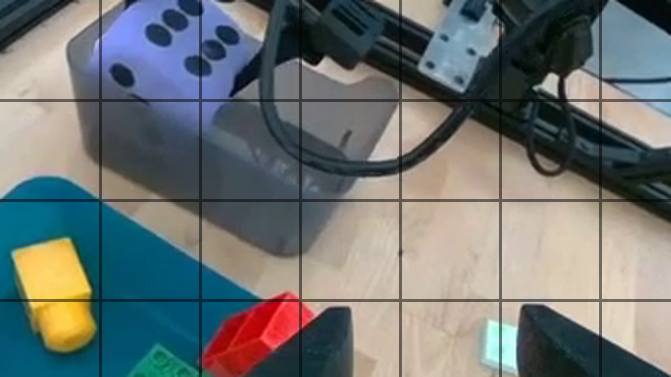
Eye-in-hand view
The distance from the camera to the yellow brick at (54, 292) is 34.9 centimetres.
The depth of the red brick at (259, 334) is 30.6 centimetres.
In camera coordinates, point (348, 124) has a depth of 49.3 centimetres.
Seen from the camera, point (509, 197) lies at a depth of 55.7 centimetres.
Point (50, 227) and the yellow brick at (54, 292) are 4.1 centimetres apart.
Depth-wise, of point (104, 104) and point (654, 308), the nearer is point (104, 104).
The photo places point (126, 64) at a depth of 38.3 centimetres.
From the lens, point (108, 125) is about 41.8 centimetres away.
